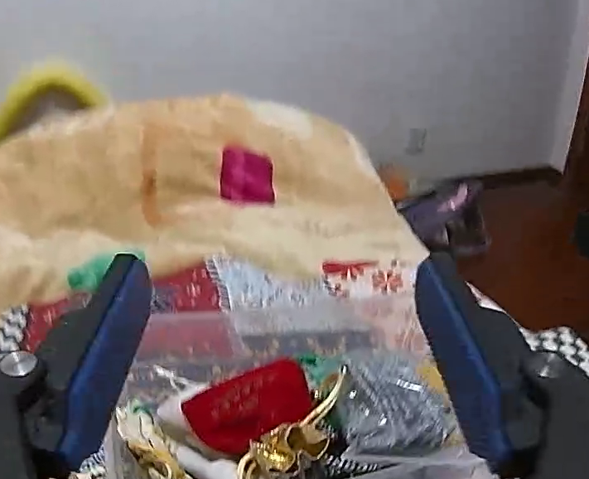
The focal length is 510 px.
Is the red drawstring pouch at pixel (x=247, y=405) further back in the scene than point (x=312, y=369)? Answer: Nope
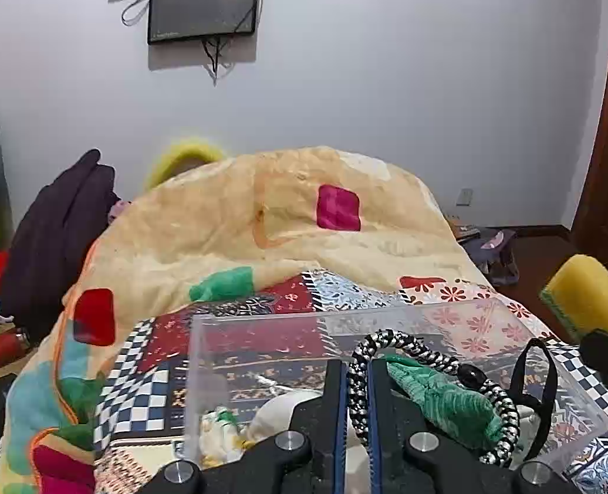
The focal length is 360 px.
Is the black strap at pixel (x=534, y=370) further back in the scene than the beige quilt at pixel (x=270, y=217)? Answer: Nope
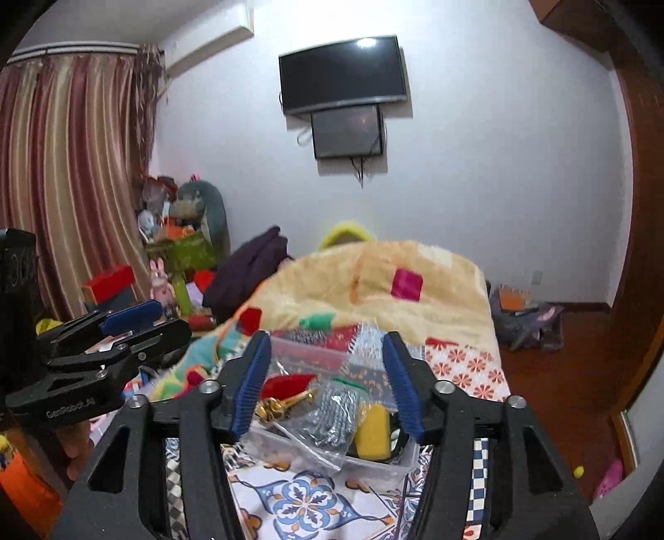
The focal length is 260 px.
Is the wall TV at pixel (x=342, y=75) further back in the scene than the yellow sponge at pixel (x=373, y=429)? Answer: Yep
